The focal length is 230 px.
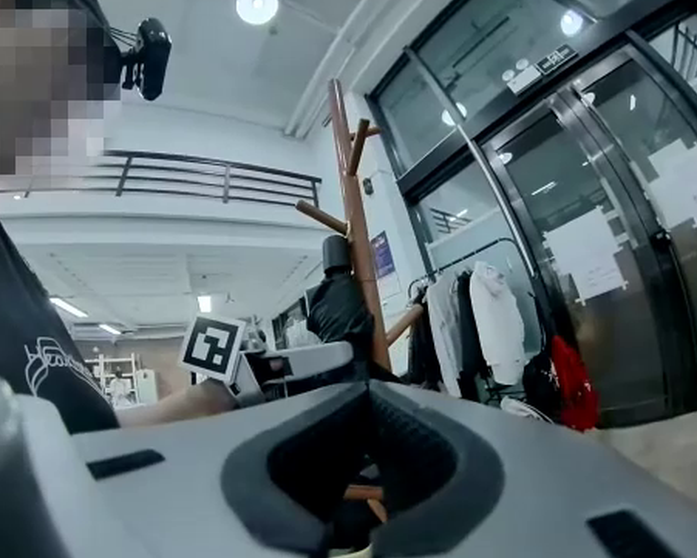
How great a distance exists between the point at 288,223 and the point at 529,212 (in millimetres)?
2382

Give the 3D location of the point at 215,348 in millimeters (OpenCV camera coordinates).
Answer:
(-132, 69, 214)

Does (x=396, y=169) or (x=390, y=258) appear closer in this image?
(x=390, y=258)

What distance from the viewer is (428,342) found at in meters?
1.497

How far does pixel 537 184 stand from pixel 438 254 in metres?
1.060

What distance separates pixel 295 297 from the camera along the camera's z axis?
4.626 metres

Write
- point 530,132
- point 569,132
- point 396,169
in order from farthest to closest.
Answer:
point 396,169 → point 530,132 → point 569,132

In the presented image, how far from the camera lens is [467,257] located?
4.980 feet

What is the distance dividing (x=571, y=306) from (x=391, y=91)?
3.227 meters

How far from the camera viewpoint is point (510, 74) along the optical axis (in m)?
1.195

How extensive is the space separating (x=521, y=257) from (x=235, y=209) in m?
2.749

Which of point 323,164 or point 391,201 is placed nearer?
point 391,201

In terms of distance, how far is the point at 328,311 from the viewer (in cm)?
27.0

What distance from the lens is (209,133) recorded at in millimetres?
2701

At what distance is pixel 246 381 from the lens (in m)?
0.207

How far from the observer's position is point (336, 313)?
0.269m

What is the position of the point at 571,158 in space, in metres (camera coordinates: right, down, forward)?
(1.496, -0.818, 1.065)
